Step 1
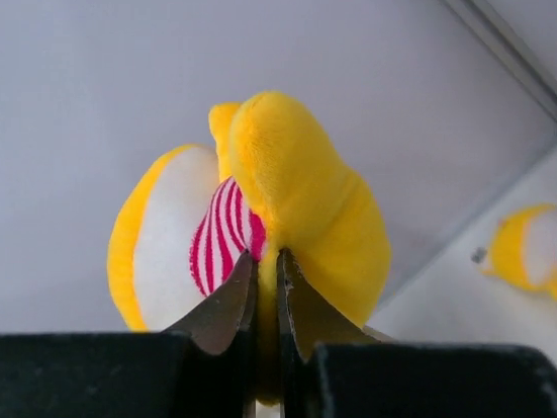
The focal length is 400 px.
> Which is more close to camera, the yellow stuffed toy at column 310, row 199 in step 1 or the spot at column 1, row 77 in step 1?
yellow stuffed toy at column 310, row 199 in step 1
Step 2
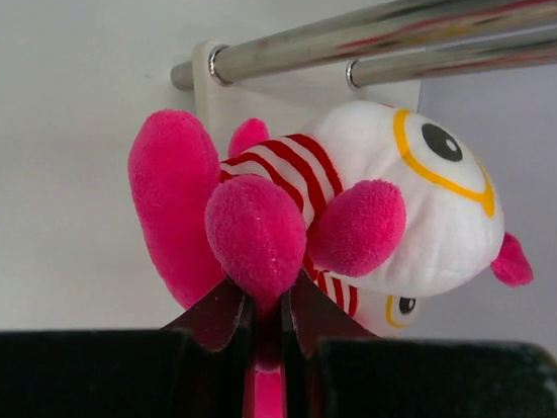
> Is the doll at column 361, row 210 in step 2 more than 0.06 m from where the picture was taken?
Yes.
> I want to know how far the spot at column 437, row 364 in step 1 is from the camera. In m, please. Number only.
0.033
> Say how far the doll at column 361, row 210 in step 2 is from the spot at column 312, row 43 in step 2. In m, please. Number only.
0.127
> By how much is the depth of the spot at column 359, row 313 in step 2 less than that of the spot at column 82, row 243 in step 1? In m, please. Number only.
0.307
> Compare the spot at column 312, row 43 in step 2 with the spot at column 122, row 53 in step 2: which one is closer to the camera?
spot at column 312, row 43 in step 2
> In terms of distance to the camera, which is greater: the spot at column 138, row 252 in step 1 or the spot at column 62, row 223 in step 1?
spot at column 62, row 223 in step 1
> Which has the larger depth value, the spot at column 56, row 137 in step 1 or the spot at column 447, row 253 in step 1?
spot at column 447, row 253 in step 1
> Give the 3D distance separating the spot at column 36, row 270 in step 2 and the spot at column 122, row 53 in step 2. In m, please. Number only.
0.175
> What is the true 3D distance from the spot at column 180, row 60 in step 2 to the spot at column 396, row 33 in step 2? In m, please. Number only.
0.215
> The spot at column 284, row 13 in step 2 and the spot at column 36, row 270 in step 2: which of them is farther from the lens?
spot at column 284, row 13 in step 2
